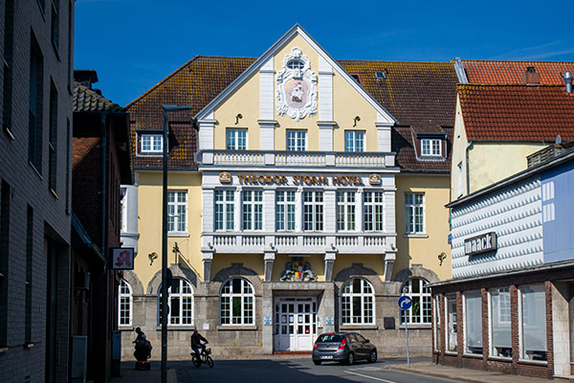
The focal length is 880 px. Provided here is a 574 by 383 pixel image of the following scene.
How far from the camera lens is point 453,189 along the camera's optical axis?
3766cm

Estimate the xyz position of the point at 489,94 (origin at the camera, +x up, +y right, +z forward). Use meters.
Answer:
(3.92, 8.16, 35.44)

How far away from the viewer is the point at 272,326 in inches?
1698

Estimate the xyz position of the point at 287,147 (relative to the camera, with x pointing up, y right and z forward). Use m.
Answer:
(2.20, 0.02, 44.38)

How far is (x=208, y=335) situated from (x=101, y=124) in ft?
67.9

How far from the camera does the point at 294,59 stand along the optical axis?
44750 mm

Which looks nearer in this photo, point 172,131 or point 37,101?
point 37,101

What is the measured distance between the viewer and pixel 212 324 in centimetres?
4284

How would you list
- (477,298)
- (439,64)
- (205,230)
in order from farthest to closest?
(439,64) → (205,230) → (477,298)

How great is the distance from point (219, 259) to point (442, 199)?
1215 centimetres

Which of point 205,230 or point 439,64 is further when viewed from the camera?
point 439,64

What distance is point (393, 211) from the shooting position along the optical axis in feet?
145

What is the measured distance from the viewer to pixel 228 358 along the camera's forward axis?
41.9 metres

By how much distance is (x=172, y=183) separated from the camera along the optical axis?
43969 mm

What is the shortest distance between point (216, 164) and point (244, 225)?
3292 millimetres

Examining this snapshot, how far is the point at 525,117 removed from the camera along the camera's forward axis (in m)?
34.8

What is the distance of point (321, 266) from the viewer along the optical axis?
144 feet

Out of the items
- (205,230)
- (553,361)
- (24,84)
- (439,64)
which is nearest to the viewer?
(24,84)

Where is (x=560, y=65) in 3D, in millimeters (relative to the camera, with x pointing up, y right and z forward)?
(7394, 16054, 51625)

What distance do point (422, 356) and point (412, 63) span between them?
58.0 feet

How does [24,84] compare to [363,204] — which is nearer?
[24,84]

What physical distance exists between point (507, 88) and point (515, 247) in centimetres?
994

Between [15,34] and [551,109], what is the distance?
27381mm
